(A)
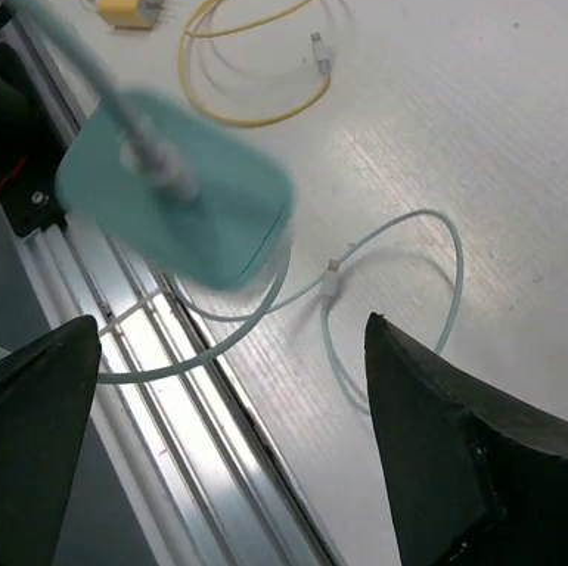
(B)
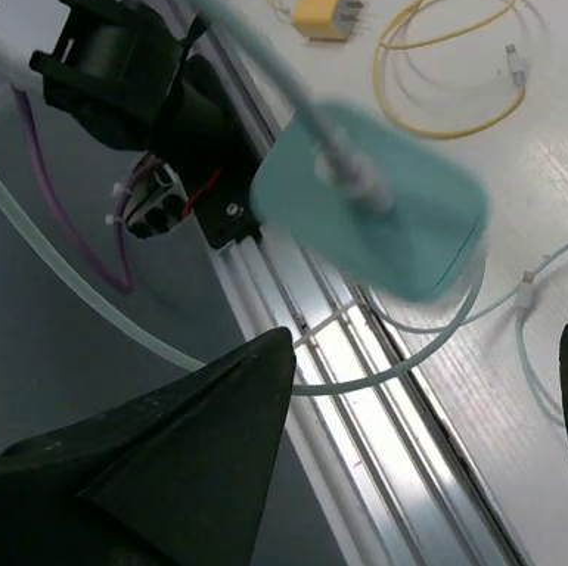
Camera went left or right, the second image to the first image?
right
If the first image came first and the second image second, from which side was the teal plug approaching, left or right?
left
